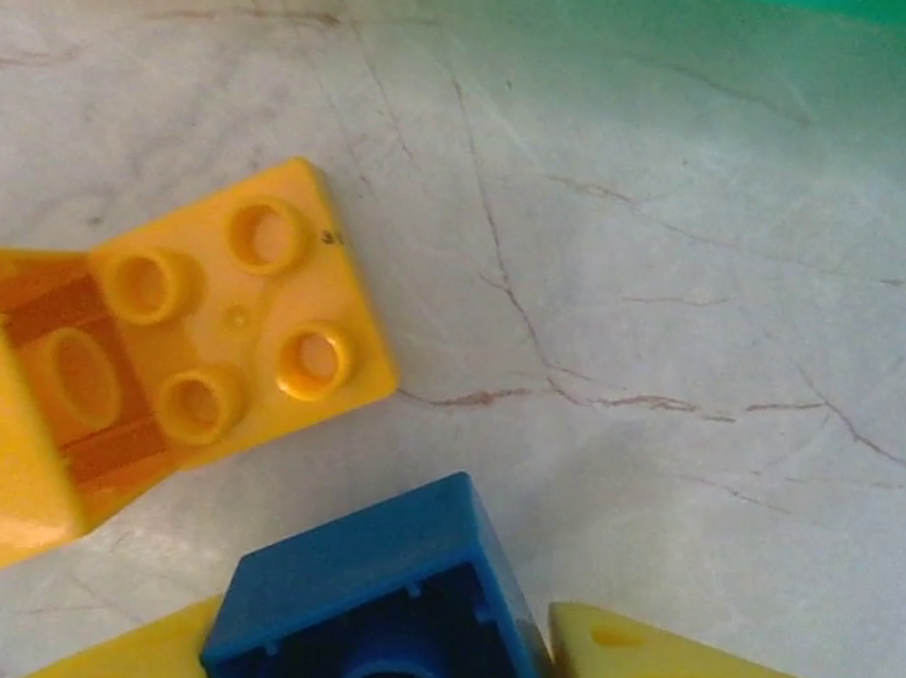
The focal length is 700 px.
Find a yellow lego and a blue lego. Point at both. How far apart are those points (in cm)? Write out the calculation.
Yellow lego: at (22, 389), depth ≈ 6.9 cm
Blue lego: at (375, 659), depth ≈ 7.4 cm
Offset in the image plane ≈ 4.6 cm
Depth offset = 7.4 − 6.9 = 0.5 cm
Total distance = √(offset in the image plane² + depth offset²) = √(4.6² + 0.5²) = 4.6 cm
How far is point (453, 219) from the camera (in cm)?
9.2
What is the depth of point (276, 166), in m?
0.085
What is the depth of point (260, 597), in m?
0.081
